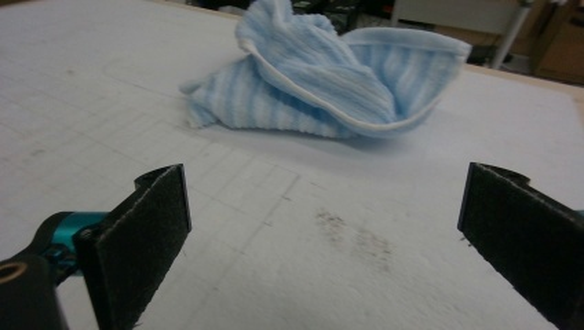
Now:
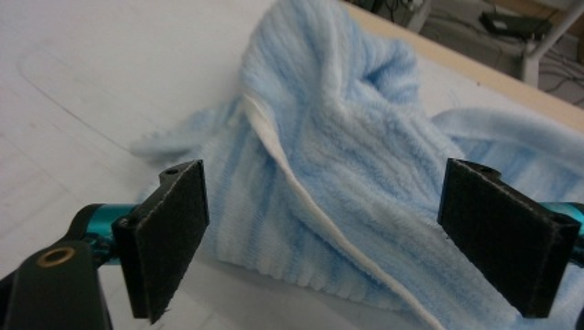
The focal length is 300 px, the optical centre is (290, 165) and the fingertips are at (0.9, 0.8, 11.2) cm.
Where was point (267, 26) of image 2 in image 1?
[247, 11]
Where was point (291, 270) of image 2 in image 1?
[272, 115]
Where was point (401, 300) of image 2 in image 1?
[331, 117]
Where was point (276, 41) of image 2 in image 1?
[251, 15]
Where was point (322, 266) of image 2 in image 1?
[289, 112]
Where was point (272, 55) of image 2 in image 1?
[250, 21]
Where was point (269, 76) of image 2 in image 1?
[250, 30]
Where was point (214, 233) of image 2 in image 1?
[230, 103]
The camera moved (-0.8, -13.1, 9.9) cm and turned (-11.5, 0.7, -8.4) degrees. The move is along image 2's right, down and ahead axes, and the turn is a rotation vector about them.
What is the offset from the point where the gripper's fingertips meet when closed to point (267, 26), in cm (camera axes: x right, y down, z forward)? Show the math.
Match in image 1: (247, 11)
Lens distortion: small
With the camera's turn undone = (247, 11) rotated by (11.5, -0.7, 8.4) degrees = (268, -81)
Disparity in y = -81 − 26 = -107 px
Pixels from centre = -81 − 165 = -246 px
Depth = (focal length × move down − pixels from centre × move ahead) / disparity = (300 × (-13.1) − (-246) × 9.9) / (-107) = (-3930 − (-2435.4)) / (-107) = -1494.6 / (-107) = 14.0 cm
Right of the camera = (x − centre x) × depth / focal length = (267 − 290) × 14.0 / 300 = -1.1 cm
Down from the camera = (y − centre y) × depth / focal length = (26 − 165) × 14.0 / 300 = -6.5 cm
From the fingertips = (right, down, depth) − fingertips = (-1.1, -6.5, 14.0) − (0.9, 0.8, 11.2) = (-2.0, -7.3, 2.8) cm
Is that point where the fingertips would close? no
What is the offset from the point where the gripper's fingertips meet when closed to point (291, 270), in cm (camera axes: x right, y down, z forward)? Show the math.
Match in image 1: (272, 115)
Lens distortion: small
With the camera's turn undone = (272, 115) rotated by (11.5, -0.7, 8.4) degrees = (280, 48)
Disparity in y = 48 − 270 = -222 px
Pixels from centre = 48 − 165 = -117 px
Depth = (focal length × move down − pixels from centre × move ahead) / disparity = (300 × (-13.1) − (-117) × 9.9) / (-222) = (-3930 − (-1158.3)) / (-222) = -2771.7 / (-222) = 12.5 cm
Right of the camera = (x − centre x) × depth / focal length = (291 − 290) × 12.5 / 300 = 0.0 cm
Down from the camera = (y − centre y) × depth / focal length = (270 − 165) × 12.5 / 300 = 4.4 cm
From the fingertips = (right, down, depth) − fingertips = (0.0, 4.4, 12.5) − (0.9, 0.8, 11.2) = (-0.9, 3.6, 1.3) cm
Is that point where the fingertips would close? no
